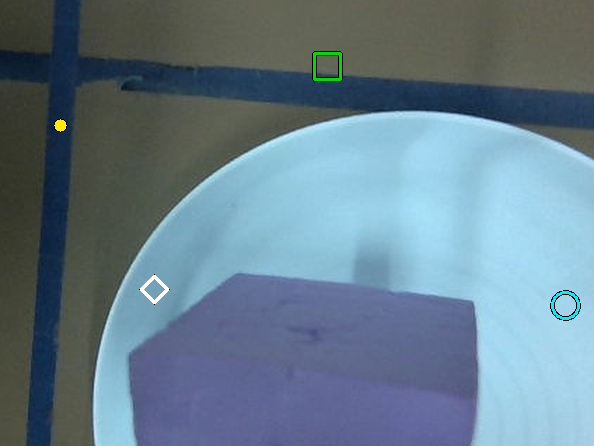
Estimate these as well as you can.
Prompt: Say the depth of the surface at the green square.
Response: 0.200m

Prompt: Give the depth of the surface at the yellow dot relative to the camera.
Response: 0.218m

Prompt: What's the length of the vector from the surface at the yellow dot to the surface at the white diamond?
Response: 0.068m

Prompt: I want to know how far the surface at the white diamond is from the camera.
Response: 0.199m

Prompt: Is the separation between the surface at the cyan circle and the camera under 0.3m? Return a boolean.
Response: True

